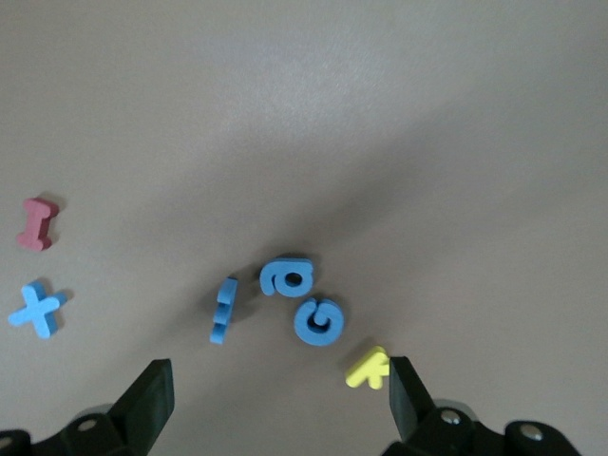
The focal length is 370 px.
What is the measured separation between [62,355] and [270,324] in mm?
149

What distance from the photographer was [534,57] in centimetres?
21.0

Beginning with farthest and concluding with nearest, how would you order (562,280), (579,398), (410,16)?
1. (579,398)
2. (562,280)
3. (410,16)

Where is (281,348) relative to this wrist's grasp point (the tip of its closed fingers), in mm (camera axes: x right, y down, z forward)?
(-6, 22, 89)

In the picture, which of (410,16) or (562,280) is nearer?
(410,16)

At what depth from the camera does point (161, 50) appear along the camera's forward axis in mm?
211

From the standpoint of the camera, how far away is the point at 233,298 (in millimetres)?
229

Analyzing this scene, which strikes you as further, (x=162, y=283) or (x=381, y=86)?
(x=162, y=283)

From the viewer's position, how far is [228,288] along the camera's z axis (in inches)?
8.98

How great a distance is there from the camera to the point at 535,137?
0.220 metres

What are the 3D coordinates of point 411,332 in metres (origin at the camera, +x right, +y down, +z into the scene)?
(0.072, 0.071, 0.250)

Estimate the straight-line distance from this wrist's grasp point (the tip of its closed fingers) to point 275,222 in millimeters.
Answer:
95

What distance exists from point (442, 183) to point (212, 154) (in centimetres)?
14.3

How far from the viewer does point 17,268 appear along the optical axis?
240 millimetres

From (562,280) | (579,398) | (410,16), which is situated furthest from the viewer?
(579,398)

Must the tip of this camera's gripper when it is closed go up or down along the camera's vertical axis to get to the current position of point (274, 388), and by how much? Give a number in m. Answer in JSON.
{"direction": "down", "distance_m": 0.053}

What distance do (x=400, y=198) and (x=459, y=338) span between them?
10.8cm

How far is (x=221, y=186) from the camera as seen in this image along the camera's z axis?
0.228 meters

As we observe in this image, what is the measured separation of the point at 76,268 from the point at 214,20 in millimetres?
179

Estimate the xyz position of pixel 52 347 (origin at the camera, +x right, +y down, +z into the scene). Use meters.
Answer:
(-0.177, 0.082, 0.253)

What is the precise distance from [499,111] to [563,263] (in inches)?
4.30

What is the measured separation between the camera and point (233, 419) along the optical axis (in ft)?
0.872

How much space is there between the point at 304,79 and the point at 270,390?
20.9 centimetres

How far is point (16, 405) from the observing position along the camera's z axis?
26.3cm

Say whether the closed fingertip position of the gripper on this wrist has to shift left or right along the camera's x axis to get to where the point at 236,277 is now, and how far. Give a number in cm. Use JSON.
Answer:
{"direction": "left", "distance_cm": 3.5}

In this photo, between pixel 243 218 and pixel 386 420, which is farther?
pixel 386 420

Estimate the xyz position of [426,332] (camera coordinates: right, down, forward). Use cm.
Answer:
(8.2, 7.1, 25.0)
